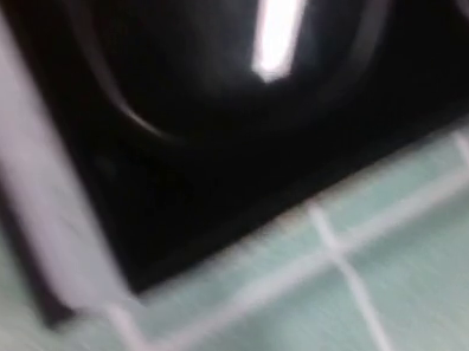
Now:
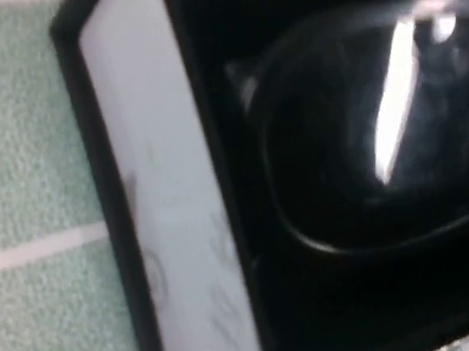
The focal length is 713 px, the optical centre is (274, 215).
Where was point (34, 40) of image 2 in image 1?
out of view
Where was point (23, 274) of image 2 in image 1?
out of view
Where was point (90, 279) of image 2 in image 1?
out of view
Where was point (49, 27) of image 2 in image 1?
out of view
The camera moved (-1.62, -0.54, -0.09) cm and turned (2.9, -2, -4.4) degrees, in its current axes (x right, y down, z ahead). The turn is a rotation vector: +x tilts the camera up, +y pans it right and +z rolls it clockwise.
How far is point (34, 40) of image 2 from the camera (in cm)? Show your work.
In image 1: out of view, so can't triangulate
Depth by eye ≈ 11.4 cm
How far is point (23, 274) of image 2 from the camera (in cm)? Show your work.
In image 1: out of view, so can't triangulate
Depth by eye ≈ 10.7 cm
